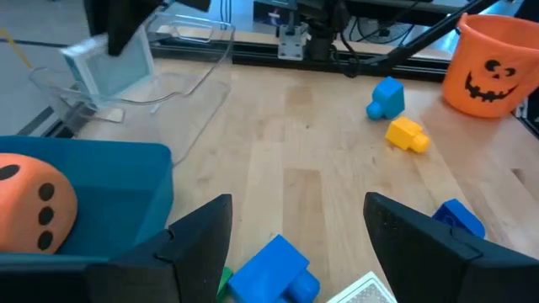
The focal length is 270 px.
In the photo, the blue brick at pixel (386, 106) is found to the right of the gripper.
The TCP must translate sideways to align with the blue box at pixel (116, 172), by 0.19 meters to the left.
Aligning the TCP with the orange die at pixel (38, 199) requires a shift to the left.
